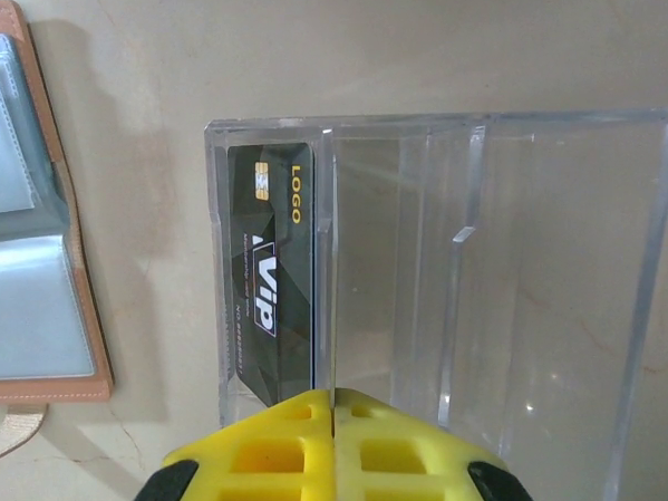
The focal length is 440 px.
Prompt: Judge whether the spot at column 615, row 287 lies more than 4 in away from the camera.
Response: Yes

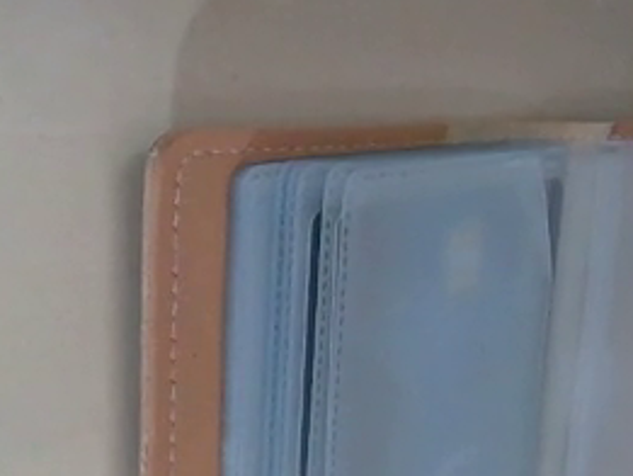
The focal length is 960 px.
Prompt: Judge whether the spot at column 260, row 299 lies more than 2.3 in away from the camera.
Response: Yes

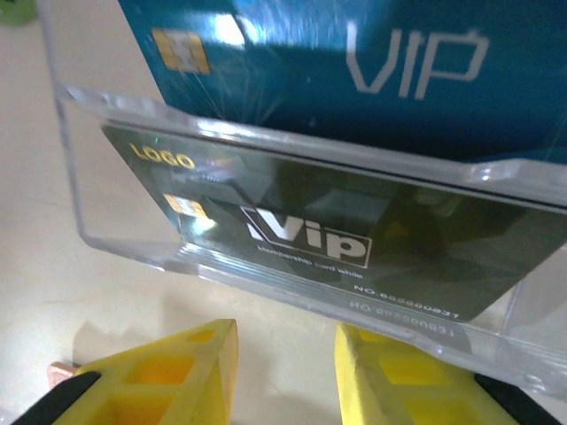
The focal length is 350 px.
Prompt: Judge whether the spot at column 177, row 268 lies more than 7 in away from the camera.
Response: No

